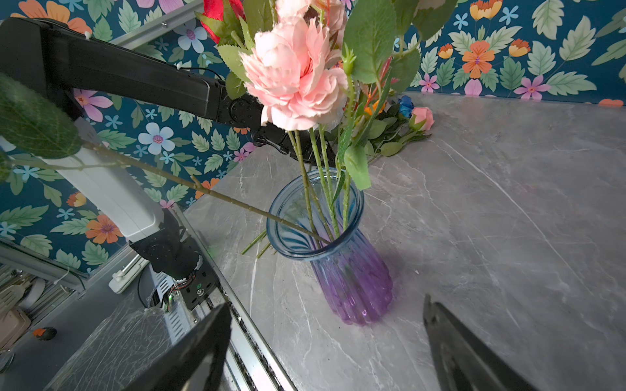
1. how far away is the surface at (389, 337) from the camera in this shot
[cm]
31.0 cm
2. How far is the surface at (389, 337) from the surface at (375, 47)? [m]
0.336 m
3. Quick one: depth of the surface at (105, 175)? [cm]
32.5 cm
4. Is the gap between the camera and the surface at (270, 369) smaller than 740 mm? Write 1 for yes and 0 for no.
1
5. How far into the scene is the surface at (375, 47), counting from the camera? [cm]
13.3 cm
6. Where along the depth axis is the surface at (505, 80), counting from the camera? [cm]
54.1 cm
